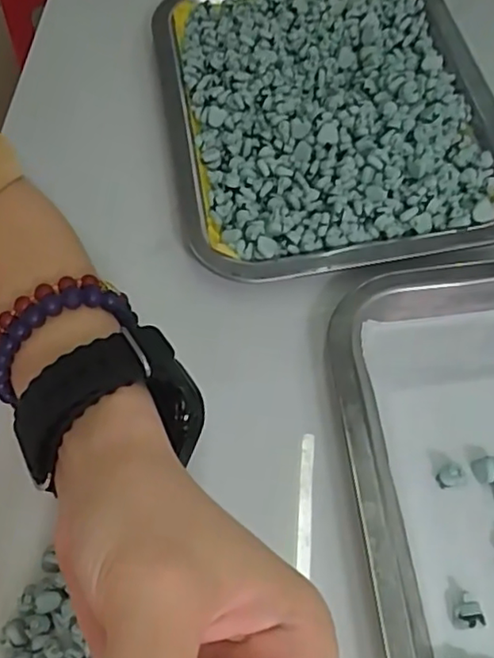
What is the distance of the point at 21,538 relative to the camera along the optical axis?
0.278m

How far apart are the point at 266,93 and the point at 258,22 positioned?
83 mm

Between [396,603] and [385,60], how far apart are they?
33.0 centimetres

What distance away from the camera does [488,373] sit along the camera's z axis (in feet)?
1.031

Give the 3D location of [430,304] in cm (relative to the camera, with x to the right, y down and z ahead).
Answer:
(9.4, -1.1, 32.9)

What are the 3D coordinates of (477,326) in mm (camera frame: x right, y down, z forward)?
(117, 0, 327)

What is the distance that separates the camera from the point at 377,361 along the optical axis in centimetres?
31.5

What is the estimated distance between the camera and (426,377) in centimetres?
31.2

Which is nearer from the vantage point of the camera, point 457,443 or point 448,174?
point 457,443

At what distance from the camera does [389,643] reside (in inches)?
9.29

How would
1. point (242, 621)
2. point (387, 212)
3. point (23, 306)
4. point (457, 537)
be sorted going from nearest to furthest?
point (242, 621) → point (23, 306) → point (457, 537) → point (387, 212)

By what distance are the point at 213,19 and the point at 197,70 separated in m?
0.060

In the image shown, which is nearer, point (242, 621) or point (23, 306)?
point (242, 621)

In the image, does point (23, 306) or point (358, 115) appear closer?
point (23, 306)

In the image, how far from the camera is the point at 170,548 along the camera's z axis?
0.143 meters

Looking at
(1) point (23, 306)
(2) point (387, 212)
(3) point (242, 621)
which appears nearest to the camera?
(3) point (242, 621)

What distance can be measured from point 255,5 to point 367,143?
0.533 ft

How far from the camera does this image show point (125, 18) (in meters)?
1.052

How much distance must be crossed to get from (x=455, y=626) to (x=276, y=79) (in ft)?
1.037

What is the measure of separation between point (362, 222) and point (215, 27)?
19.4cm

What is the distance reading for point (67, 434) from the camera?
0.201m

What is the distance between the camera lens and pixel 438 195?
1.163 ft

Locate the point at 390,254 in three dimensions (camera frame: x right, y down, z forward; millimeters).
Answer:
(75, -38, 337)
